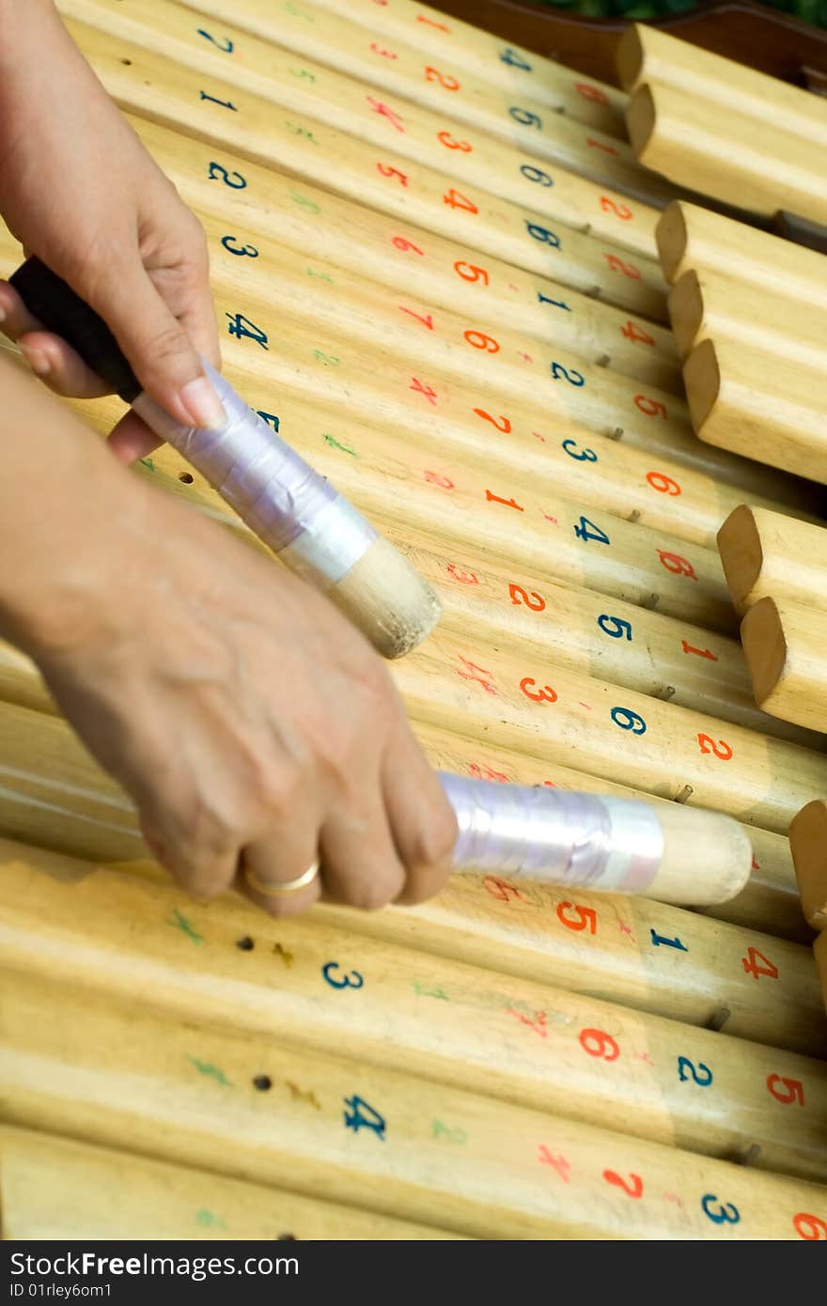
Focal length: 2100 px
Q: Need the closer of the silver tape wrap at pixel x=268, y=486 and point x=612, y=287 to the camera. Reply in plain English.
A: That would be the silver tape wrap at pixel x=268, y=486.
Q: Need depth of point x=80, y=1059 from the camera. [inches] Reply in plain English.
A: 19 inches or so.
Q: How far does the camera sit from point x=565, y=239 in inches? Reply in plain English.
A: 29 inches.
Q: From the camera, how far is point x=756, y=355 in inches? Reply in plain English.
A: 26 inches from the camera.
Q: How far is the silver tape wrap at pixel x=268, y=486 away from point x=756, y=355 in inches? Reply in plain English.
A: Straight line: 8 inches.
